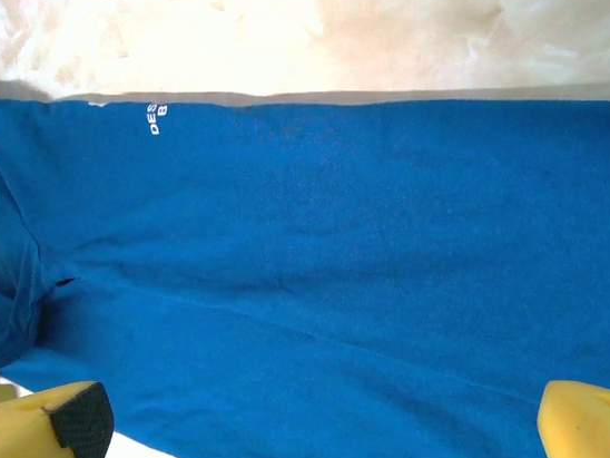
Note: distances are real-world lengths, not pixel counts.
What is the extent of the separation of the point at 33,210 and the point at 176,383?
0.190 meters

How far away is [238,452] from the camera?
0.834 feet

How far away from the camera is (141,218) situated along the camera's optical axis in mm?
290

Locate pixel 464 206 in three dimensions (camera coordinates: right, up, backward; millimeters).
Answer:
(69, 10, -185)

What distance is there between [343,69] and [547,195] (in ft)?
0.367

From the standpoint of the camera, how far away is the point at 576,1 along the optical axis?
0.537 ft

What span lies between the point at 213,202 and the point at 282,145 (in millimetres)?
56

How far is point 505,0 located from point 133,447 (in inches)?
13.89

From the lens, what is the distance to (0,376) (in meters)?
0.375

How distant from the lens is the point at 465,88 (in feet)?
0.612

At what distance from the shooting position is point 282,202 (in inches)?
9.18

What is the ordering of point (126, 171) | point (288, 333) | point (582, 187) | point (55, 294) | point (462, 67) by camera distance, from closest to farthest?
point (582, 187)
point (462, 67)
point (288, 333)
point (126, 171)
point (55, 294)

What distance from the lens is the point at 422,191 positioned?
19.4cm

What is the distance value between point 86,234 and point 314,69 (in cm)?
20.7

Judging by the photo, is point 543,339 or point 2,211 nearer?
point 543,339

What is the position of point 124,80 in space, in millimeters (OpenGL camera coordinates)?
(-123, 101, -305)

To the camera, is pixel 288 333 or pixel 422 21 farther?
pixel 288 333

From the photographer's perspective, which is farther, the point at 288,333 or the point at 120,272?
the point at 120,272

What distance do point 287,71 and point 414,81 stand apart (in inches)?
2.79

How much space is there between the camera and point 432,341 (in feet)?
0.636

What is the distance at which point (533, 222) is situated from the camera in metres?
0.171

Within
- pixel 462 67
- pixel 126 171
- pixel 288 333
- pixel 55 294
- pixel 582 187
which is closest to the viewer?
pixel 582 187

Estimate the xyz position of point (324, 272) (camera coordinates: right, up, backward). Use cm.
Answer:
(1.0, -2.2, -22.1)
